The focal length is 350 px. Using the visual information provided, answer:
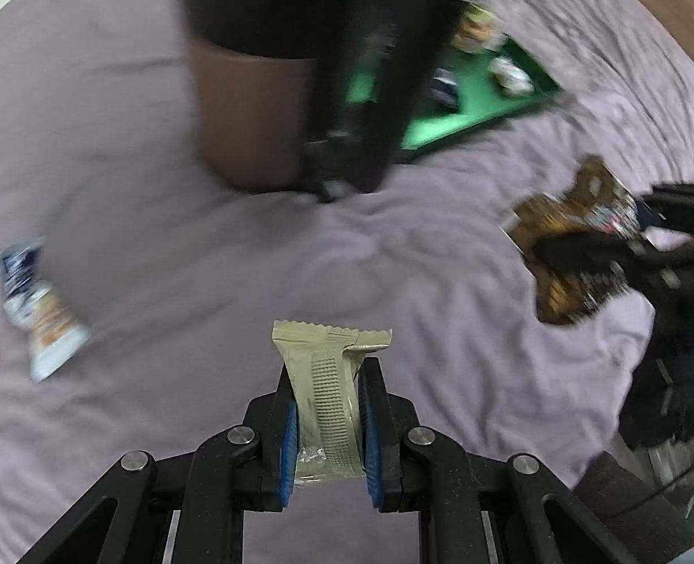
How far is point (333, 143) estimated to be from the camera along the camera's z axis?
0.207 metres

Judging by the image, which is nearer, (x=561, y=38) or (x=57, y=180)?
(x=57, y=180)

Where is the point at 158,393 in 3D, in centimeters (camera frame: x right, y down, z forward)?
(-12.4, 7.5, 20.0)

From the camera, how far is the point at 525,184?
11.87 inches

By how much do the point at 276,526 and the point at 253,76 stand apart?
268 millimetres

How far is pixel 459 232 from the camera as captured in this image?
26.8cm

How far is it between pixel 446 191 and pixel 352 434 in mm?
231

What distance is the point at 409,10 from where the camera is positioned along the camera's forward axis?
9.1 centimetres

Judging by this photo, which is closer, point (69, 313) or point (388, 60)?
point (388, 60)

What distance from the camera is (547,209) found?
14.9 cm

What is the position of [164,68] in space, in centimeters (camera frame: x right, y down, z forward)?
(-18.7, -22.3, 27.8)

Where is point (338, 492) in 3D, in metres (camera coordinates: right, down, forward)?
(-0.004, 0.136, 0.197)

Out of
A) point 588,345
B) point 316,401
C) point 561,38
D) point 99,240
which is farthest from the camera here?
point 561,38

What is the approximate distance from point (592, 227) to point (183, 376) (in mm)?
254

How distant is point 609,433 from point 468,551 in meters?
0.329

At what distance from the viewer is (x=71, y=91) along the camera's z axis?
257 millimetres

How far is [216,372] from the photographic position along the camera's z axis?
211 millimetres

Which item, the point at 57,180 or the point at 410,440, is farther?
the point at 57,180

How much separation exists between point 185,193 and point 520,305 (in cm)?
27.8

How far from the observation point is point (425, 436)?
7.9 cm

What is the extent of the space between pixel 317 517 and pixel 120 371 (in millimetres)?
165

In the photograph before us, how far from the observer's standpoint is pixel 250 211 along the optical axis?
0.252 meters

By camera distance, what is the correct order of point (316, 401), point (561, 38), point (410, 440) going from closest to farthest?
point (410, 440)
point (316, 401)
point (561, 38)
